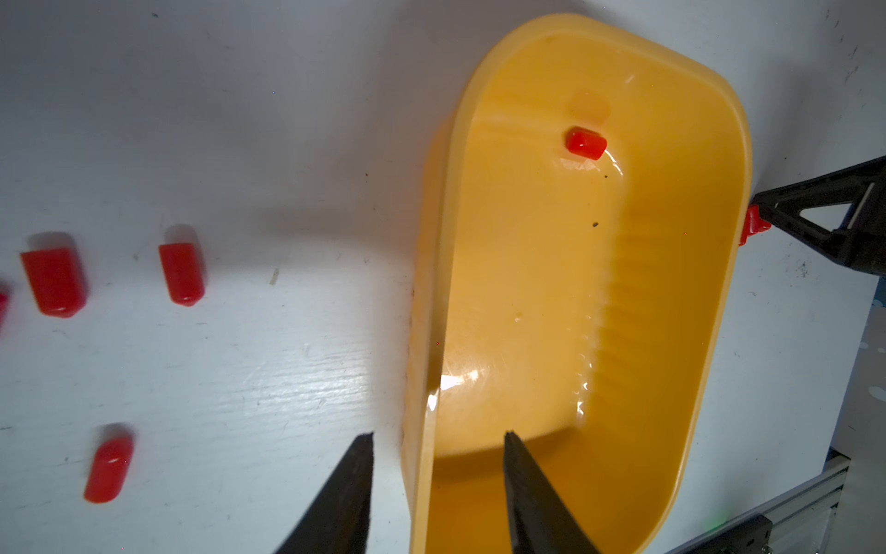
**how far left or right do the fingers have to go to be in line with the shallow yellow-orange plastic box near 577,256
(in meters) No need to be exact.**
0.09 right

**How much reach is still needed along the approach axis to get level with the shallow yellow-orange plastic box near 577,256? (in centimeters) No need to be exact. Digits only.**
12

